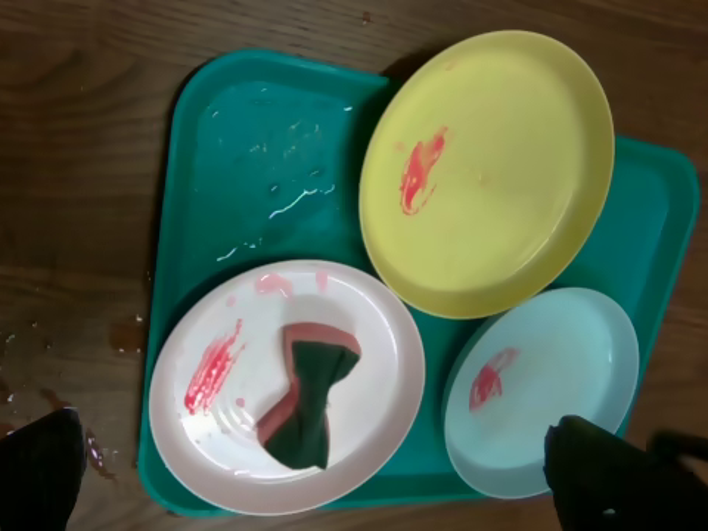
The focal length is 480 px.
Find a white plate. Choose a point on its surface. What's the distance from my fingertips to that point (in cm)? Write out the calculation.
Where the fingertips would meet: pixel (312, 436), depth ≈ 9.5 cm
White plate: pixel (291, 292), depth ≈ 31.6 cm
Forward = object depth - fingertip depth = 31.6 - 9.5 = 22.1 cm
Right of the fingertips ≈ -1.6 cm
Down from the fingertips ≈ -1.7 cm
Straight-line distance = √(forward² + right² + down²) = √(22.1² + (-1.6)² + (-1.7)²) = 22.2 cm
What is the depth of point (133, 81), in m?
0.26
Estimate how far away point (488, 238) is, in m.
0.34
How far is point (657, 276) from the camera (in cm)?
40.7
